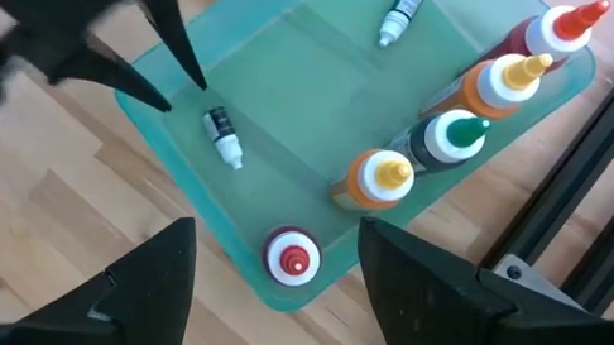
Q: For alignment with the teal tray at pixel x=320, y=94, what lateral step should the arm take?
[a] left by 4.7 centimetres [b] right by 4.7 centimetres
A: b
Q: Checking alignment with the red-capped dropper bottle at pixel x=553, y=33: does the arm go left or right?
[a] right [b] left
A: a
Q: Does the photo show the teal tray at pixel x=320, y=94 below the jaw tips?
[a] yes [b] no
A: b
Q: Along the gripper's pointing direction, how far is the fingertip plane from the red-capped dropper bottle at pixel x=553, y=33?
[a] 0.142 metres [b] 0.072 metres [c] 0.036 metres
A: a
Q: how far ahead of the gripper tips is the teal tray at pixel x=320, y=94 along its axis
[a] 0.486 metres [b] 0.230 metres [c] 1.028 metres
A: b
